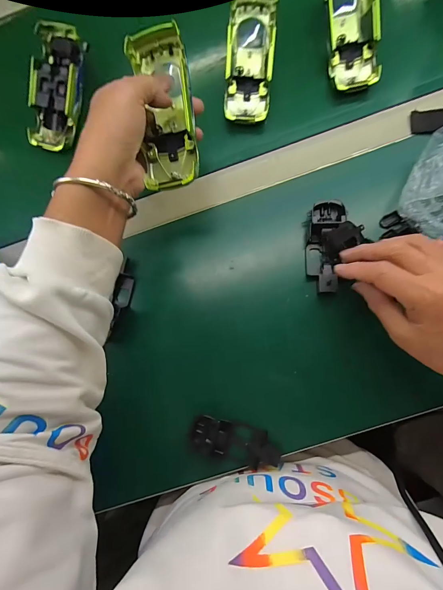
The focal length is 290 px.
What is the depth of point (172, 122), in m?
0.260
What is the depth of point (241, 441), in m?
0.317
